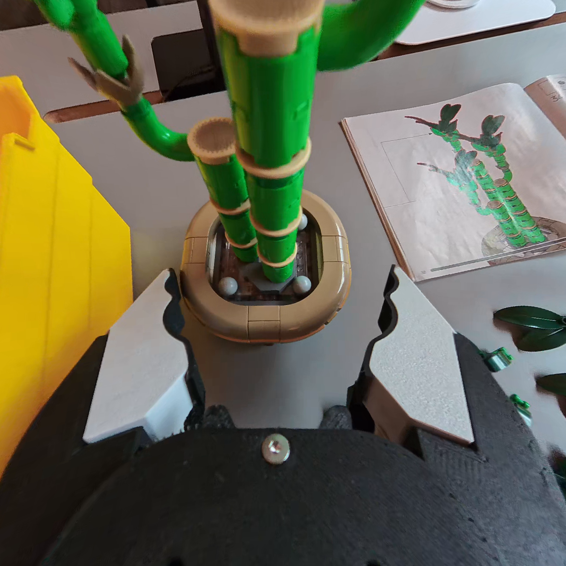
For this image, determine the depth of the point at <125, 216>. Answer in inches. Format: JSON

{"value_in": 7.9}

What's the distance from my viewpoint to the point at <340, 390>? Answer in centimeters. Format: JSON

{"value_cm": 15.7}

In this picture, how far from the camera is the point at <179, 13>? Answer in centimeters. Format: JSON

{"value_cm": 29.8}

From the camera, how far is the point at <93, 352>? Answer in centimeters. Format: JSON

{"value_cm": 7.7}

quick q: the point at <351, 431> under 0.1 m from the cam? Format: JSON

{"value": true}

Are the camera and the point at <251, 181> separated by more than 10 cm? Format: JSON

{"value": false}

